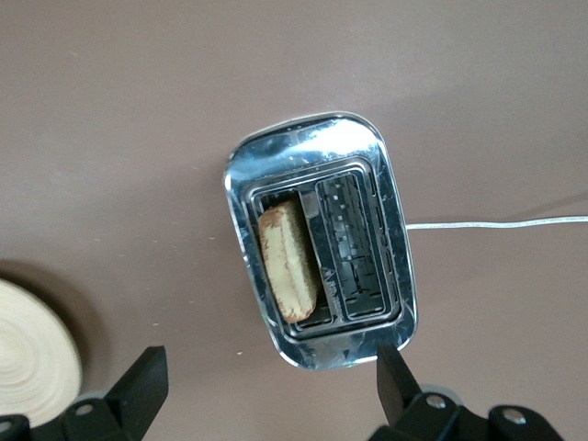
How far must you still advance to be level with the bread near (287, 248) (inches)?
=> It's 5.7 in.
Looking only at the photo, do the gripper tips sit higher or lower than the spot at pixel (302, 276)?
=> In the photo, the gripper tips appear lower than the spot at pixel (302, 276).
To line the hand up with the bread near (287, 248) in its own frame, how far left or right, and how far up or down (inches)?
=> The gripper should go 0.2 in right and 0.8 in up.
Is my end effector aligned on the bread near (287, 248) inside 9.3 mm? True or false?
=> false
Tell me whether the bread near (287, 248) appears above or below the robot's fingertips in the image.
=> In the image, the bread near (287, 248) is above the robot's fingertips.
